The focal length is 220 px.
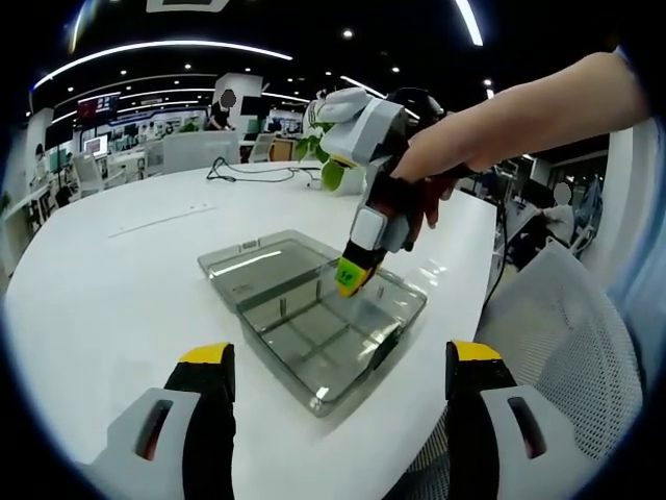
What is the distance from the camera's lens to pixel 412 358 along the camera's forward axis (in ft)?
0.660

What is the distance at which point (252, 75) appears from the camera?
3.826 meters

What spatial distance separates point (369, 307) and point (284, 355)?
0.122 metres

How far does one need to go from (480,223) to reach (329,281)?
31.11 inches

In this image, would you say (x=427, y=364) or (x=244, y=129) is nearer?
(x=427, y=364)

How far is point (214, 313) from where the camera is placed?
21.0 centimetres

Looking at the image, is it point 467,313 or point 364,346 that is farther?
point 467,313

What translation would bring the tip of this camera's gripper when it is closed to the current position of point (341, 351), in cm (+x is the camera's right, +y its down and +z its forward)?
(0.0, 4.2, 8.5)

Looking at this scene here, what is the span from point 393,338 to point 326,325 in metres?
0.083

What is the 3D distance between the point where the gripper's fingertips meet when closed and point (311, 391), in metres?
0.038

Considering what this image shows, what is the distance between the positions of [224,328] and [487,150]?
11.27 inches

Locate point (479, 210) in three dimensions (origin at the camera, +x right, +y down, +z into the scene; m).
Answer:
(0.769, -0.209, 1.011)

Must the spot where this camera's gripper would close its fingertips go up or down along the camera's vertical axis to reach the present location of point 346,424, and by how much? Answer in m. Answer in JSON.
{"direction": "down", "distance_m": 0.081}

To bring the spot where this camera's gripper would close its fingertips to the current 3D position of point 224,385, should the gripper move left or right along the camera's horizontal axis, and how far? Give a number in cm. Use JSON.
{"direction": "left", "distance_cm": 4.9}

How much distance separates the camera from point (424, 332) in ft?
0.777

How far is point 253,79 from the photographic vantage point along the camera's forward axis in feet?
12.846

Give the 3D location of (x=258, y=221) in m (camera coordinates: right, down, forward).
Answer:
(-0.167, -0.058, 0.436)

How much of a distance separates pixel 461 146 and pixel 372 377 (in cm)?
20.8

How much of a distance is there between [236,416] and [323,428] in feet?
0.225

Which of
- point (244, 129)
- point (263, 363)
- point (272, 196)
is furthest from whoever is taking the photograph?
point (244, 129)

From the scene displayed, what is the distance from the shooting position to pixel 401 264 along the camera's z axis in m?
0.373

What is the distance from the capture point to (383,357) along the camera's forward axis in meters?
0.161

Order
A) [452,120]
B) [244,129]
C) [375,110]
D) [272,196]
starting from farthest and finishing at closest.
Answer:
1. [244,129]
2. [272,196]
3. [375,110]
4. [452,120]

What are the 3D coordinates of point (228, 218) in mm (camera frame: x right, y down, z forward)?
(-236, -66, 427)

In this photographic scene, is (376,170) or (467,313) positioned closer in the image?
(376,170)

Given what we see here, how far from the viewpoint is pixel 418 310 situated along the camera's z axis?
20.4 cm

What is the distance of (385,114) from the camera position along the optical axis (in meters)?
0.146
